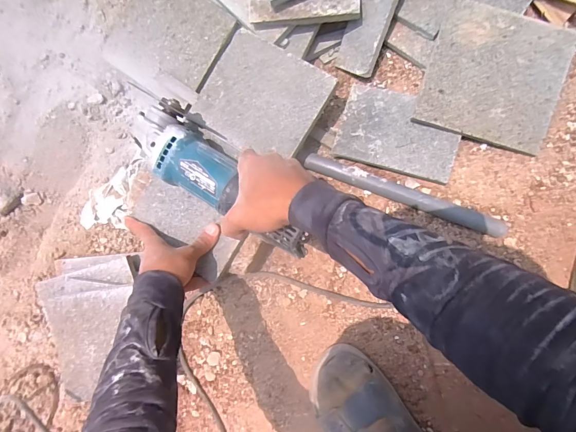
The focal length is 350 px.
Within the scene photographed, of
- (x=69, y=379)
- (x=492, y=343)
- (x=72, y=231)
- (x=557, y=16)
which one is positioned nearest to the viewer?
(x=492, y=343)

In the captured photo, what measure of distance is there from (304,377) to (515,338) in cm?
34.5

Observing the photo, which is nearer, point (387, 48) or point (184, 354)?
point (387, 48)

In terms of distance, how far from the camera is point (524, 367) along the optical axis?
0.640ft

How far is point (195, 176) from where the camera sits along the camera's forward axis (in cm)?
36.8

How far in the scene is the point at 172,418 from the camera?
293mm

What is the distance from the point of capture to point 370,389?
1.388 ft

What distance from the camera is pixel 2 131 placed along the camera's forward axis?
1.721 ft

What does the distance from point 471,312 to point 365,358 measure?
0.28m

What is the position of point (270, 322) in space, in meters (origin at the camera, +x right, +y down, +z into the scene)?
(-0.026, 0.154, 0.503)

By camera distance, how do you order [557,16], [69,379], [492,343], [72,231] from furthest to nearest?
1. [72,231]
2. [69,379]
3. [557,16]
4. [492,343]

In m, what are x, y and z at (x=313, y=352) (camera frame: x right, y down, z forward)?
(0.035, 0.190, 0.483)

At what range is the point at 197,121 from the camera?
1.492ft

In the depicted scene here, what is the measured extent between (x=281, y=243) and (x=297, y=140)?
14.3 centimetres

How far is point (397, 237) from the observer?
24.8cm

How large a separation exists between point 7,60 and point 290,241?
1.760 ft

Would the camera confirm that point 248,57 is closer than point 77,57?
Yes

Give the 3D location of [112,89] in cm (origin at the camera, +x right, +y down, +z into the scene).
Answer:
(-25.8, -18.6, 51.0)

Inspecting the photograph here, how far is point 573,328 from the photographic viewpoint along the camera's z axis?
183mm

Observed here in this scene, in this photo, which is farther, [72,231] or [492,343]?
[72,231]

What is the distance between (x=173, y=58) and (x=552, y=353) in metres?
0.51

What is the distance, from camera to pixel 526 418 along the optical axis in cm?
20.5

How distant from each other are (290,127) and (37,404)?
1.907ft
